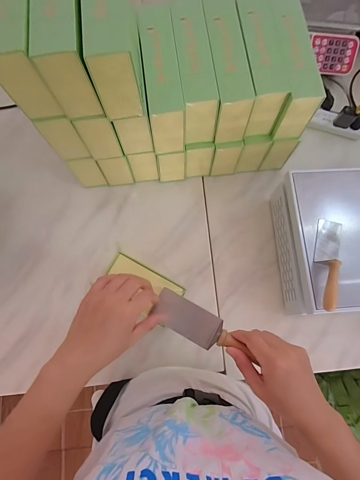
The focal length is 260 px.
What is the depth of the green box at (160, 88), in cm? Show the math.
Edge pixels: (153, 5), (171, 153)
Real span: about 31.4 cm
Span in the image = sqrt((171 - 153)^2 + (153 - 5)^2) = 149 px
Depth = focal length * real span / span in the image = 260 * 31.4 / 149 = 54.8 cm
